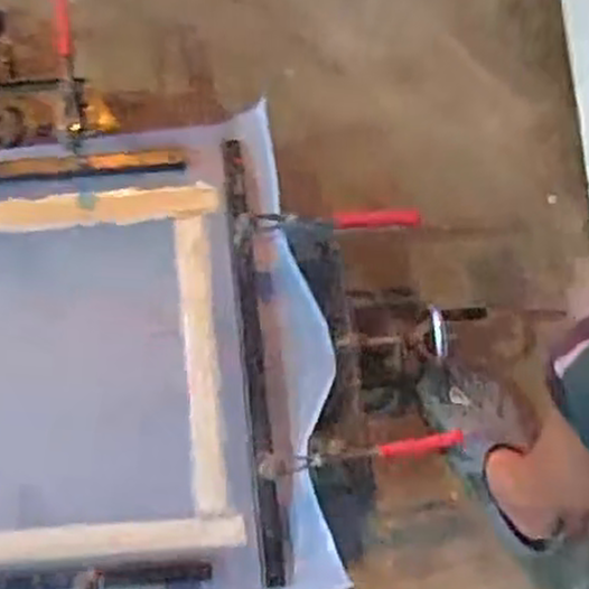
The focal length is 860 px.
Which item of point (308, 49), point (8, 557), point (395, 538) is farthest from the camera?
point (308, 49)

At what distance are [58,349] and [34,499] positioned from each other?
0.703ft

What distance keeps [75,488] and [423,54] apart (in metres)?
0.86

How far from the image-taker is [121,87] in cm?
129.3

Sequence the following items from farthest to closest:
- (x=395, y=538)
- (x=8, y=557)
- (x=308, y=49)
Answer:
(x=308, y=49) > (x=395, y=538) > (x=8, y=557)

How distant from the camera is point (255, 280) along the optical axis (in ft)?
3.90

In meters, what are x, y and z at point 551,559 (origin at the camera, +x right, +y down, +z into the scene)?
(0.340, 0.357, 1.213)

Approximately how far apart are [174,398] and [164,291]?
16.2 cm

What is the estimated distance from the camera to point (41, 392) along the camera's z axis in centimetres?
118.1

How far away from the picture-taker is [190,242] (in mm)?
1246

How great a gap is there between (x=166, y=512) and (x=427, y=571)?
362mm

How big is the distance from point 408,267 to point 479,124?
25.9cm

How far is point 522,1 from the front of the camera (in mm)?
1417

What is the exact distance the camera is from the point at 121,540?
1099mm

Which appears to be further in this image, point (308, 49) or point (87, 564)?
point (308, 49)

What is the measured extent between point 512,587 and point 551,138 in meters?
0.69

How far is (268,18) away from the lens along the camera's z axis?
4.439 ft

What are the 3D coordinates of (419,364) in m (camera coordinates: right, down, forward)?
(0.172, 0.099, 1.250)

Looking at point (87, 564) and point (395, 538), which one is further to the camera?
point (395, 538)

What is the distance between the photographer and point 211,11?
1.33m

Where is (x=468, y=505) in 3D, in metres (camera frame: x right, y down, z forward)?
(0.237, 0.294, 1.240)

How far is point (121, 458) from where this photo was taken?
3.886 feet

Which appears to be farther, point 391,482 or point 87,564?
point 391,482
